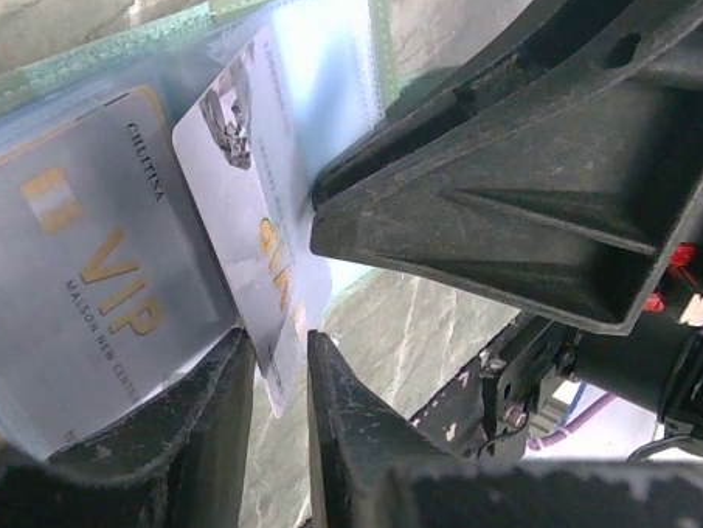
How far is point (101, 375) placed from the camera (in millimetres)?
140

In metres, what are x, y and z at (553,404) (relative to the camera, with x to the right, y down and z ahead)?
(0.135, 0.094, 0.418)

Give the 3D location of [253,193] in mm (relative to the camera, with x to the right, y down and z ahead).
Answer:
(-23, -17, 144)

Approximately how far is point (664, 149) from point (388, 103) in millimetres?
84

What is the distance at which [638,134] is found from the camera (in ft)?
0.454

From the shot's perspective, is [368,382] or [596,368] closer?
[368,382]

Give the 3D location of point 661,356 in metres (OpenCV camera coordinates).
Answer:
(0.164, 0.049, 0.334)

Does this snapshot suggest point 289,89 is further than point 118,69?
Yes

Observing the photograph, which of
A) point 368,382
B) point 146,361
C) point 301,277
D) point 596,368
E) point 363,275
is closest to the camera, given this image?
point 146,361

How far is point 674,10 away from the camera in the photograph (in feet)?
0.387

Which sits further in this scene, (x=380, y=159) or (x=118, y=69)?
(x=380, y=159)

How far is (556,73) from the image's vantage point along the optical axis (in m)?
0.134

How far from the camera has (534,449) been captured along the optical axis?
422 millimetres

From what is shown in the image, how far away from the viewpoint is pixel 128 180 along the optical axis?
13.1 centimetres

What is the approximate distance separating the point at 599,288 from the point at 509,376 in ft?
0.590

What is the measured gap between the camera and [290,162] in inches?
6.36

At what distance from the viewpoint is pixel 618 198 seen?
14.7 centimetres

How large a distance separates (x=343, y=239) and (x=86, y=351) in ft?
0.221

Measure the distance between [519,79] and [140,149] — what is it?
3.82 inches

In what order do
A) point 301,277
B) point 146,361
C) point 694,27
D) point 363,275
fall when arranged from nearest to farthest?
point 694,27
point 146,361
point 301,277
point 363,275

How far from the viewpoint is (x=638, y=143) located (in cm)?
14.0

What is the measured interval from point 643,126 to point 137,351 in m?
0.127

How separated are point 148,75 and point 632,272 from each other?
0.396 ft
